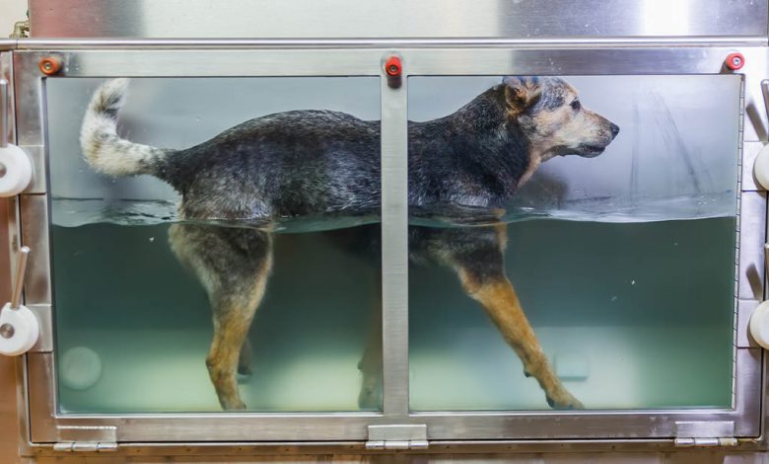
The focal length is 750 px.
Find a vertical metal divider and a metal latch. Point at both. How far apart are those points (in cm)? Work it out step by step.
Vertical metal divider: pixel (395, 252), depth ≈ 142.7 cm
Metal latch: pixel (86, 438), depth ≈ 145.6 cm
Difference in the image plane ≈ 70.1 cm
Depth difference = 145.6 − 142.7 = 2.9 cm
Distance = √(difference in the image plane² + depth difference²) = √(70.1² + 2.9²) = 70.2 cm
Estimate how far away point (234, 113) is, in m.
1.428
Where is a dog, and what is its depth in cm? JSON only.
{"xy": [352, 187], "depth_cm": 142.6}
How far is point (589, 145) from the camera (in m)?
1.426
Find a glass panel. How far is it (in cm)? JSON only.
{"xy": [218, 246], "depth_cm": 144.5}
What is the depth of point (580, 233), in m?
1.455
